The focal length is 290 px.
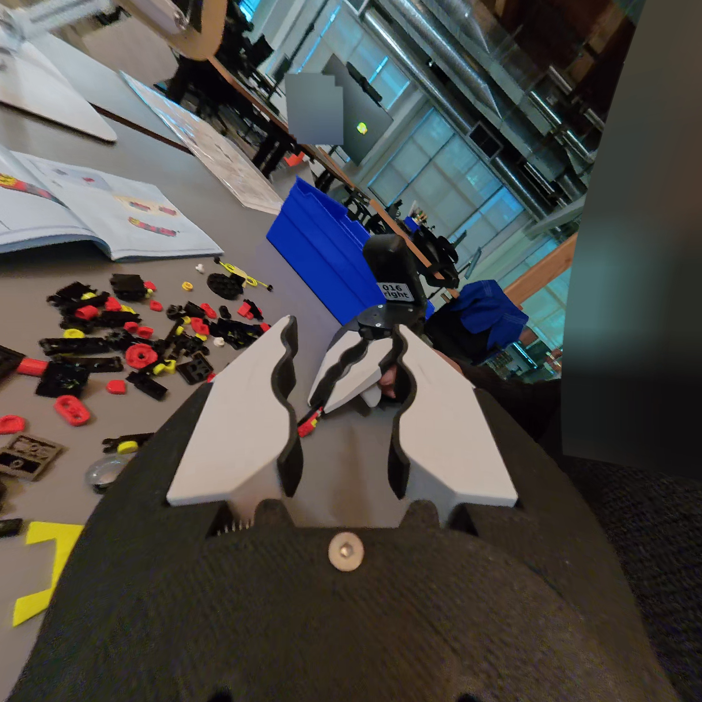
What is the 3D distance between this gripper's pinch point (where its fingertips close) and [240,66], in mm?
2717

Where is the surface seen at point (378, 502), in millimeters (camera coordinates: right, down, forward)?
(24, 134, 259)

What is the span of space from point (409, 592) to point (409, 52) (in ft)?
22.831

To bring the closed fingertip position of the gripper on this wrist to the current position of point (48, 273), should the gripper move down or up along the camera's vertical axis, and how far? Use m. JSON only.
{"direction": "up", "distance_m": 0.033}

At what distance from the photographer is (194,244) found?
1.019 feet

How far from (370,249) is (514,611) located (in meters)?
0.290

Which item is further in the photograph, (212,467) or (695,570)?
(695,570)

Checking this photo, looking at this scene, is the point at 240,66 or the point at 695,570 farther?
the point at 240,66

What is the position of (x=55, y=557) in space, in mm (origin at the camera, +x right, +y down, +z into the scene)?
(-112, 78, 111)

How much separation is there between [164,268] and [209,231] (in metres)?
0.124

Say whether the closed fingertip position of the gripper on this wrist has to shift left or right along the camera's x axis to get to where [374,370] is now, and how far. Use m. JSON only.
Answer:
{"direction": "right", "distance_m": 0.022}

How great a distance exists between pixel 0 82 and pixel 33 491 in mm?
367

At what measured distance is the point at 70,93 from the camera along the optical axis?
32.6cm

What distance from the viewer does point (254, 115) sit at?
2236 mm

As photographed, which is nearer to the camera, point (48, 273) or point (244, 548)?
point (244, 548)

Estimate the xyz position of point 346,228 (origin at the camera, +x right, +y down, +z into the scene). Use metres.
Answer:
(-0.009, -0.257, 0.617)

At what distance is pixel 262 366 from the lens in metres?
0.100

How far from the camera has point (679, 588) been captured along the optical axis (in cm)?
15.1

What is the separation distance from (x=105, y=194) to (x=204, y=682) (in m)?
0.347

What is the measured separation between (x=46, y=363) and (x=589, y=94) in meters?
4.923

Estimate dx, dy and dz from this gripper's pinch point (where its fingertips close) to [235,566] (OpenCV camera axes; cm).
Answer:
(-1.9, 5.0, -10.5)

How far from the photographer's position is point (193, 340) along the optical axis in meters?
0.224

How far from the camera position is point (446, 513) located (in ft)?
0.215

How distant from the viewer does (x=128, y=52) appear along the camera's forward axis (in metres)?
1.792

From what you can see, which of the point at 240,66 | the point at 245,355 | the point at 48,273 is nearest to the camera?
the point at 245,355

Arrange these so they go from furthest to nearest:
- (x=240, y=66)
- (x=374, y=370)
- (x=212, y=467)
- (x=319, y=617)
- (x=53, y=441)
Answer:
(x=240, y=66), (x=374, y=370), (x=53, y=441), (x=212, y=467), (x=319, y=617)

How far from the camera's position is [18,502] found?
0.374ft
